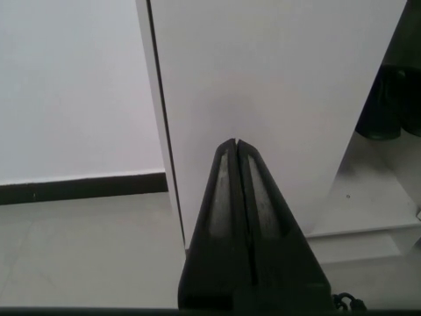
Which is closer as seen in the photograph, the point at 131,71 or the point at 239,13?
the point at 239,13

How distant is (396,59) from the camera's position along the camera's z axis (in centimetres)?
52.7

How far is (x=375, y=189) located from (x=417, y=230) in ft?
0.321

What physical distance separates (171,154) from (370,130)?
252 millimetres

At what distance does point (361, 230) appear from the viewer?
0.473 metres

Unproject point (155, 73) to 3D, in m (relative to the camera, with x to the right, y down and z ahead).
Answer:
(-0.044, -0.069, 0.234)

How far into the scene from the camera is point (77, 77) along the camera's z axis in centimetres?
49.0

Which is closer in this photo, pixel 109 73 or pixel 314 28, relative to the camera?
pixel 314 28

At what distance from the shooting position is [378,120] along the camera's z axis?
0.369m

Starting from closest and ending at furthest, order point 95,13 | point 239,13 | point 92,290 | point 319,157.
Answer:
point 239,13 < point 319,157 < point 95,13 < point 92,290

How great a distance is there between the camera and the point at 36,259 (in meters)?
0.577

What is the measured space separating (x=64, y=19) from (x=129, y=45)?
3.81 inches

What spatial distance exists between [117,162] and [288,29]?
0.487 metres

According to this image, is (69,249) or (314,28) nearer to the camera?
(314,28)

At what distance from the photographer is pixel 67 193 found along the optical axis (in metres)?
0.660

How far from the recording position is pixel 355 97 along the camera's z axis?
283 millimetres

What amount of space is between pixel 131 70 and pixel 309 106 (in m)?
0.325

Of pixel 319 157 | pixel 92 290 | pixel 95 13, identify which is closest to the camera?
pixel 319 157

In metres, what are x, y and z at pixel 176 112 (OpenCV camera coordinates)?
(-0.032, -0.041, 0.264)

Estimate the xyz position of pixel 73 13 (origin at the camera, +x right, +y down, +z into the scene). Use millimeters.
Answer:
(-200, -213, 424)

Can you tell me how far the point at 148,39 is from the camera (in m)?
0.217

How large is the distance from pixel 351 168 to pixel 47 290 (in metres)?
0.627

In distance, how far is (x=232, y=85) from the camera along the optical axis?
254mm
